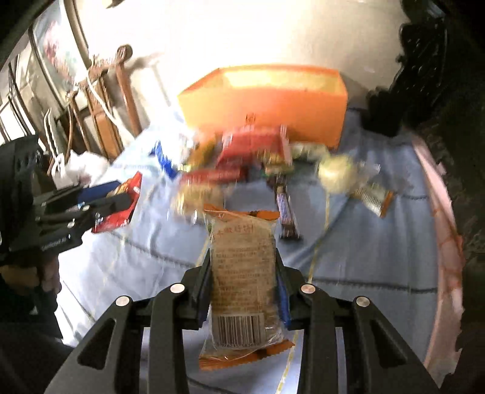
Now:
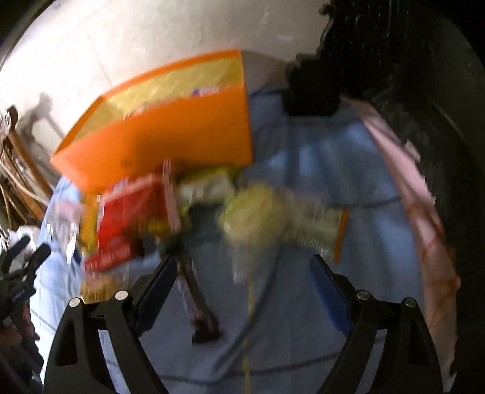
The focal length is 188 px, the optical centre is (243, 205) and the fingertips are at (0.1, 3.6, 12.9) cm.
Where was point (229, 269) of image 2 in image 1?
[314, 201]
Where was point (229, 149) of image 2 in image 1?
[325, 133]
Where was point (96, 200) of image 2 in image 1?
[214, 134]
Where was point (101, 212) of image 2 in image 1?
[228, 140]
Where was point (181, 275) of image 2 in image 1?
[282, 193]
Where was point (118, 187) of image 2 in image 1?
[246, 129]
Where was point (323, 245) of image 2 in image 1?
[375, 204]
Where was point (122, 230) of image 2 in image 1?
[244, 156]
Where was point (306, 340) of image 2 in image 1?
[356, 263]
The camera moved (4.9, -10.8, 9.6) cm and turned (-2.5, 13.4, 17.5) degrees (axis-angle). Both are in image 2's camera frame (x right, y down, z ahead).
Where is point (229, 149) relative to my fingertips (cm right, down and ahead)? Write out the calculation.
Same point in image 1: (325, 133)
Lens distortion: too large to triangulate
Depth by eye ≈ 20.6 cm
Right of the camera ≈ -1.7 cm
Down from the camera ≈ -6.3 cm
From the fingertips = (right, down, depth) - fingertips = (-1.7, -6.3, 20.6) - (0.1, 3.6, 12.9) = (-1.8, -9.9, 7.7) cm
If I closed now, would that point be between the fingertips? no
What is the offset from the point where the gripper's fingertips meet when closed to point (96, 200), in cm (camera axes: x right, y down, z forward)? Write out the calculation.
Same point in image 1: (214, 134)
Lens distortion: large, but it has little effect on this depth
Corrected for the turn = (214, 134) rotated by (2.5, -13.4, -17.5) degrees = (142, 139)
Disparity in y = 139 - 200 = -61 px
Pixels from centre = 139 - 205 = -66 px
Depth = (focal length · move down - pixels from centre · move ahead) / disparity = (188 · (-10.8) - (-66) · 9.6) / (-61) = (-2030.4 - (-633.6)) / (-61) = -1396.8 / (-61) = 22.9 cm
Right of the camera ≈ -23.3 cm
Down from the camera ≈ -0.8 cm
From the fingertips = (right, down, depth) - fingertips = (-23.3, -0.8, 22.9) - (0.1, 3.6, 12.9) = (-23.4, -4.4, 10.0) cm
If I closed now, would that point be between the fingertips? no
